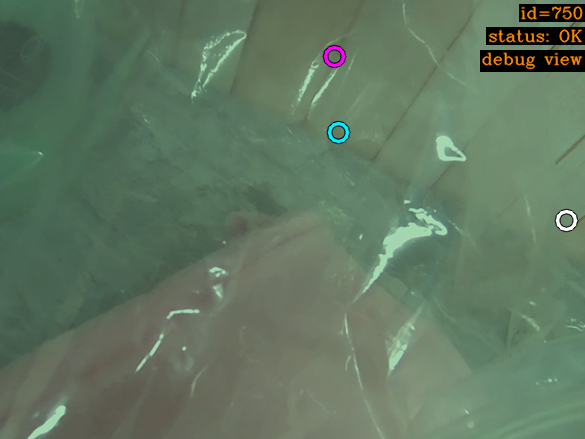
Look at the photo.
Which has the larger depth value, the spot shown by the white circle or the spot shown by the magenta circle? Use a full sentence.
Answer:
From the camera's viewpoint, the farther of the spot shown by the white circle and the spot shown by the magenta circle is the spot shown by the white circle.
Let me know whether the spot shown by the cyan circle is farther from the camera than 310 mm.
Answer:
yes
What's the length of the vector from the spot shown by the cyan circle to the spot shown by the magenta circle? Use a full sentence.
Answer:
distance from the spot shown by the cyan circle to the spot shown by the magenta circle is roughly 57 mm
